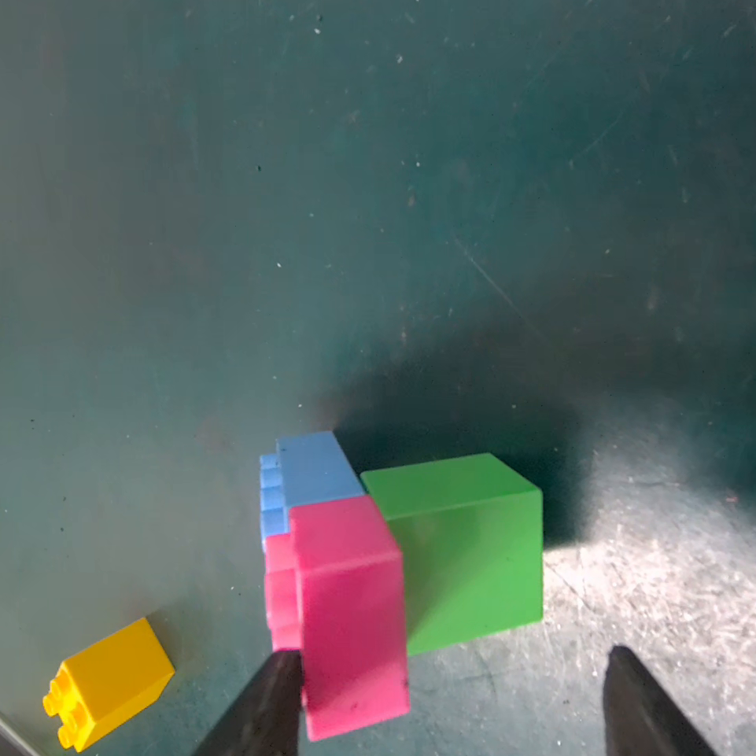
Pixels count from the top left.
If tape were laid horizontally from the left edge of the picture, which would it reach using less tape, the yellow cube at (x=112, y=680) or the green brick at (x=459, y=510)?
Answer:
the yellow cube
In standard image coordinates, where y grows downward, which of the green brick at (x=459, y=510) or the yellow cube at (x=112, y=680) has the smaller y value?
Answer:
the green brick
Dragging both straight at the camera, does the green brick at (x=459, y=510) reach it after the yellow cube at (x=112, y=680)?
Answer:
no
A tool is carried from the green brick at (x=459, y=510) straight over to the yellow cube at (x=112, y=680). Does it head left or right in the picture?
Answer:
left
